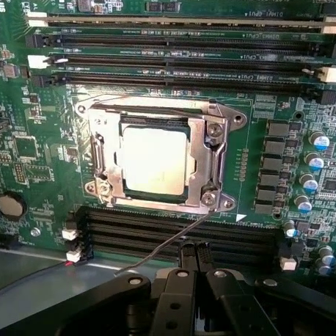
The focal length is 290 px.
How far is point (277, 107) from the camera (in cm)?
15.7
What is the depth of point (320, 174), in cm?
16.9
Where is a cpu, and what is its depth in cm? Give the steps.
Location: (155, 160)
Edge pixels: (117, 156), (186, 163)
Size in the image = √((186 − 117)² + (163 − 156)²) = 69 px
Real size ≈ 4.4 cm
Depth = focal length × real size / size in the image = 290 × 4.4 / 69 = 18.5 cm
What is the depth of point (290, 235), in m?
0.180
